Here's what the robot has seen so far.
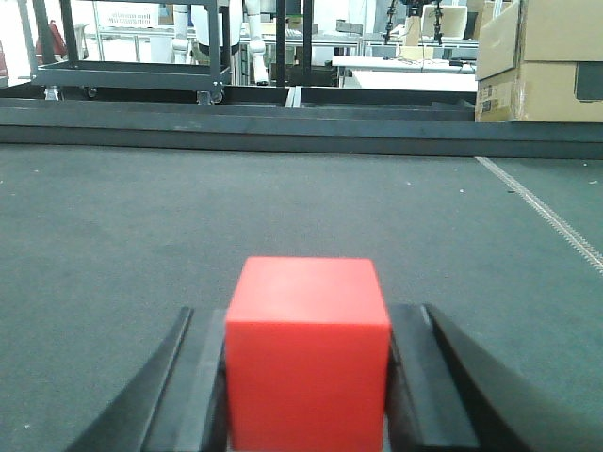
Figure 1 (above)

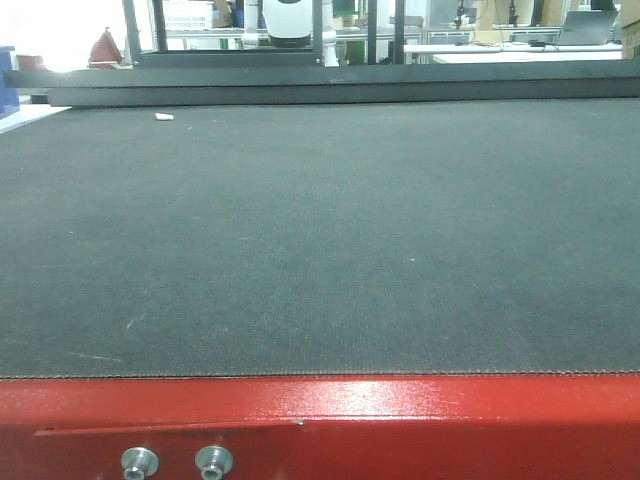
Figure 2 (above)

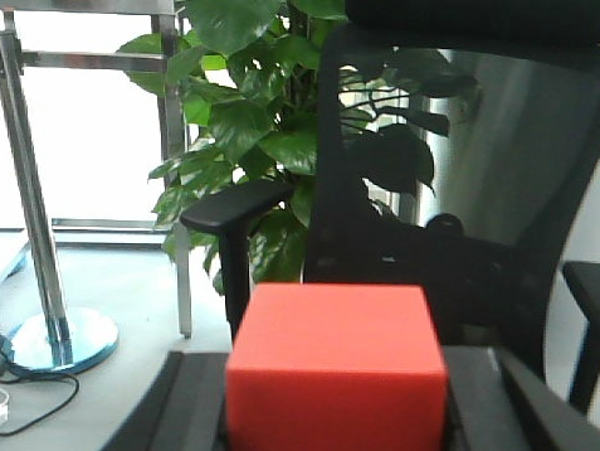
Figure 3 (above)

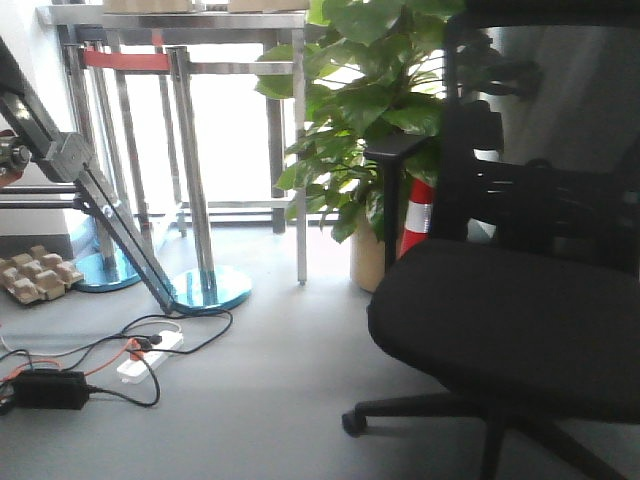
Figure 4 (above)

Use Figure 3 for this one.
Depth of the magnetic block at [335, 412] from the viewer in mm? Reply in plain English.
It's roughly 85 mm from the lens.
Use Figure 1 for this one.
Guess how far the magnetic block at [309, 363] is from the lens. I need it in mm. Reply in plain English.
Approximately 91 mm.
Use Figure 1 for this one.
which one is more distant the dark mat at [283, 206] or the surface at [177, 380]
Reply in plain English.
I think the dark mat at [283, 206].
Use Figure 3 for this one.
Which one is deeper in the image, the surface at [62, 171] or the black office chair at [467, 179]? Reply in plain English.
The surface at [62, 171] is farther.
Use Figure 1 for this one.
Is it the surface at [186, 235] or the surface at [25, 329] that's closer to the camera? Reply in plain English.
Closer: the surface at [25, 329]
